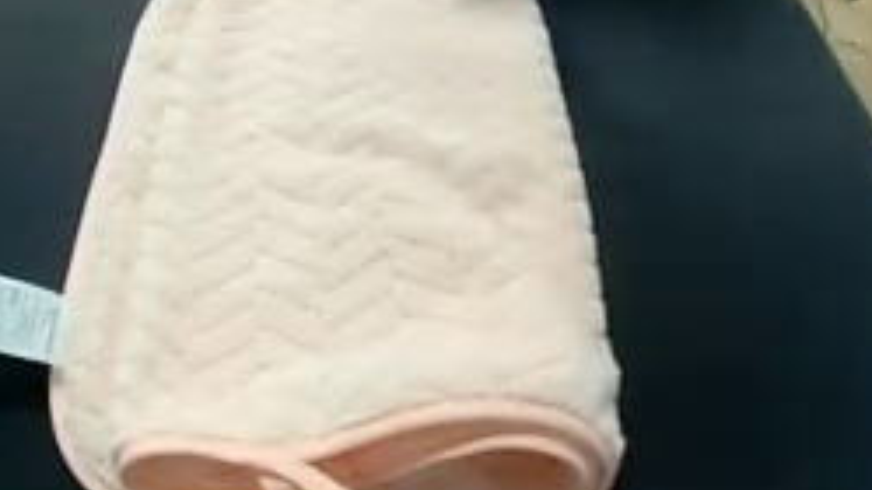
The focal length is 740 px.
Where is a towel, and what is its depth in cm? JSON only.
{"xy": [330, 337], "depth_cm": 24.0}
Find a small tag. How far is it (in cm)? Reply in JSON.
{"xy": [12, 320], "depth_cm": 26.9}
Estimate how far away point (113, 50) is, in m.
0.38
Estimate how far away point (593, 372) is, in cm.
23.5
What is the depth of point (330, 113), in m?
0.30
